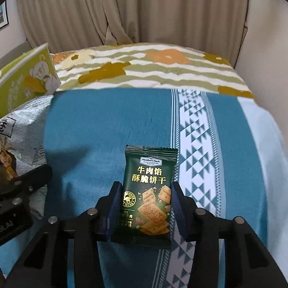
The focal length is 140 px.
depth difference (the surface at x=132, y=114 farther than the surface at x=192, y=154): 4.0 centimeters
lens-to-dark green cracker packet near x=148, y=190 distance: 10.7 centimeters
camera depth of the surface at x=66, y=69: 69.9 centimeters
